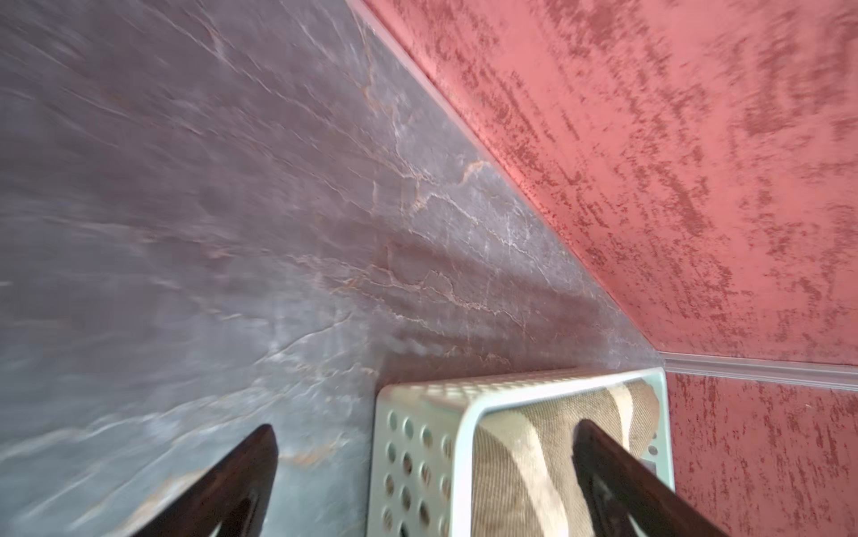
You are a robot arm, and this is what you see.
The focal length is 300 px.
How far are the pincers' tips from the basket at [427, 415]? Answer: 5.0 centimetres
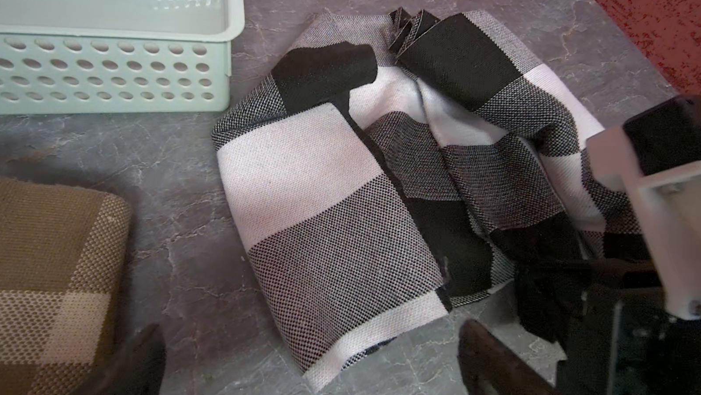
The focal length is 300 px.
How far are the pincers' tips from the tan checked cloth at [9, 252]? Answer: 17.3 centimetres
